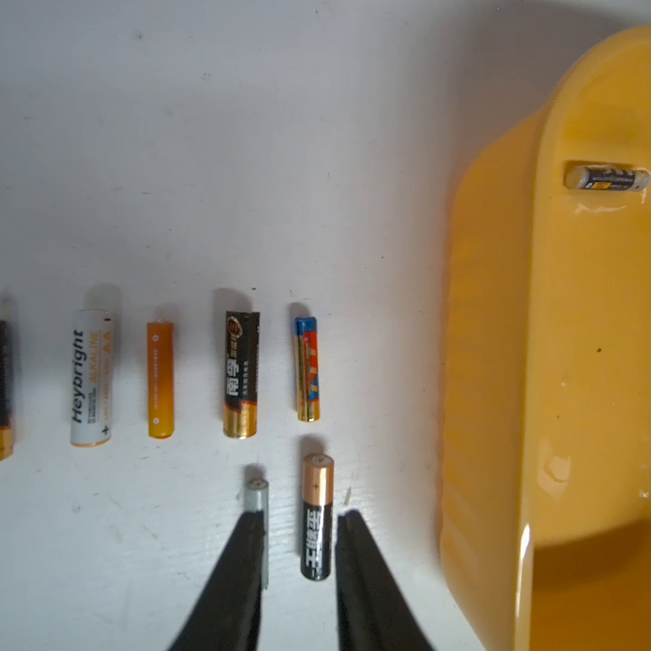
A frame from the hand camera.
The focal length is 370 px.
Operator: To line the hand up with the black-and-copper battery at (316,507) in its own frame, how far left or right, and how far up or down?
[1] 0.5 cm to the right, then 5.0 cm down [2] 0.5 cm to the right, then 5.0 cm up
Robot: 1
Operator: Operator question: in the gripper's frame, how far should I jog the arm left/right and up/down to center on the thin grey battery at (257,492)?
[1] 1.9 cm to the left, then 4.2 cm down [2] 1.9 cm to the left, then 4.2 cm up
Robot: 1
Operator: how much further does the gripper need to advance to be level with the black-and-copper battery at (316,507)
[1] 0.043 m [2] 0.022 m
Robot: 1
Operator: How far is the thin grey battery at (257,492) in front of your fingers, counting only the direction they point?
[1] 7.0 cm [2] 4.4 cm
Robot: 2
